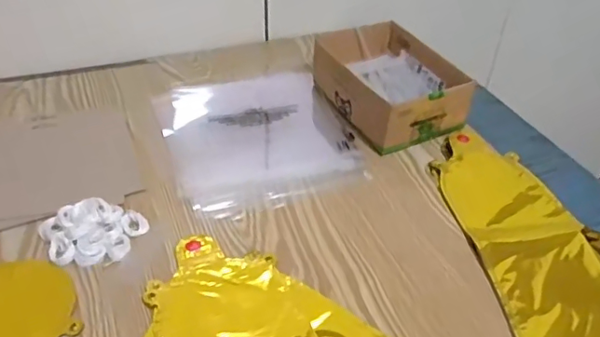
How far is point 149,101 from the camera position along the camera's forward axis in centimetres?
70.8

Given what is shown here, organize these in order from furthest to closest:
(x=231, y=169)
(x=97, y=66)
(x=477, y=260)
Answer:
(x=97, y=66) → (x=231, y=169) → (x=477, y=260)

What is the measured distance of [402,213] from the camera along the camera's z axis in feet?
1.847

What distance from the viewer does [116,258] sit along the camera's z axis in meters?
0.500

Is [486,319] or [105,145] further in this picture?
[105,145]

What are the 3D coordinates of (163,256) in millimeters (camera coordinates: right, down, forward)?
(-128, 83, 507)

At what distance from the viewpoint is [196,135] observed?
25.55 inches

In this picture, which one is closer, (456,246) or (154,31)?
(456,246)

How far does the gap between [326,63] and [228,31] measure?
224 millimetres

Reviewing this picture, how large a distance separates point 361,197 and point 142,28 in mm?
429

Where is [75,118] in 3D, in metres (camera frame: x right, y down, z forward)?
(-0.279, -0.062, 0.673)

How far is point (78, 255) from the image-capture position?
0.496 m

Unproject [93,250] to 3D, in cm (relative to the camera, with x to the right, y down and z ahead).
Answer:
(-19.1, 7.6, 50.0)

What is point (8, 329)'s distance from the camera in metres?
0.444

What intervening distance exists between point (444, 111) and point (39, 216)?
1.485ft

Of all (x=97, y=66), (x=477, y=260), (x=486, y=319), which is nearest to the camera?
(x=486, y=319)

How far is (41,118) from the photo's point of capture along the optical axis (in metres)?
0.668

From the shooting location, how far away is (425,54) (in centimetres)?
68.4

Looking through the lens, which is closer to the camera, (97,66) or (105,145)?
(105,145)

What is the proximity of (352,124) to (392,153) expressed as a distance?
6.8cm

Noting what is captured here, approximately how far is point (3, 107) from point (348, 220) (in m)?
0.459

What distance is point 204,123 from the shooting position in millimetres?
668

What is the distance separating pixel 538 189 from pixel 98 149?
50.4 cm
